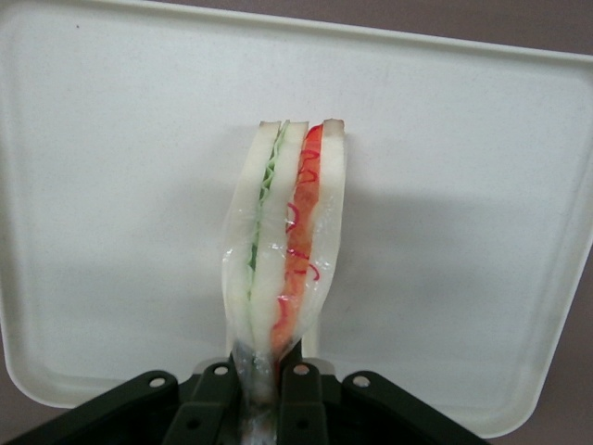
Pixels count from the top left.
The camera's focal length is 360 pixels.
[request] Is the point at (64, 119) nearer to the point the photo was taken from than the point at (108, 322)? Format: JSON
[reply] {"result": true}
